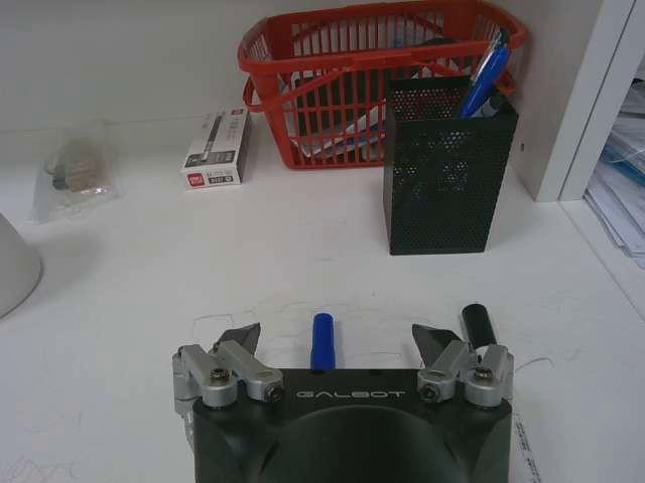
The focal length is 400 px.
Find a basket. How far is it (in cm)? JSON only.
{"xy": [444, 161], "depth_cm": 24.7}
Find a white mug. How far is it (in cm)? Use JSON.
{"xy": [18, 259], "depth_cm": 29.9}
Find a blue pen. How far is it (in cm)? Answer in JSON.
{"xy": [496, 59], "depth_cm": 25.3}
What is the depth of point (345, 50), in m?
0.471
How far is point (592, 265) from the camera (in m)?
0.278
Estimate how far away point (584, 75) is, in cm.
26.6
